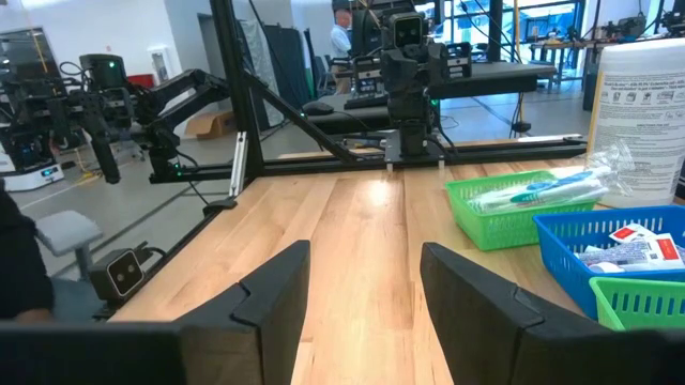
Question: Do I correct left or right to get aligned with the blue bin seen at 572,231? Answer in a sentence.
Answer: It's right for the blue bin seen at 572,231.

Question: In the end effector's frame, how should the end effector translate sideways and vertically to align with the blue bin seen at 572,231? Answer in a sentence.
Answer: Move the gripper 24.0 cm to the right and 11.3 cm down.

